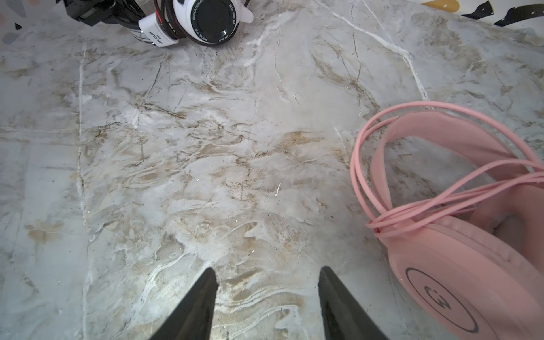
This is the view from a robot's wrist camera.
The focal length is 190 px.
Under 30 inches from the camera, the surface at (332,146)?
Yes.
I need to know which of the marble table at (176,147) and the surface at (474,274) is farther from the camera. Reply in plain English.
Looks like the marble table at (176,147).
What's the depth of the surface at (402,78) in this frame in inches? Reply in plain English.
11.4 inches or so.
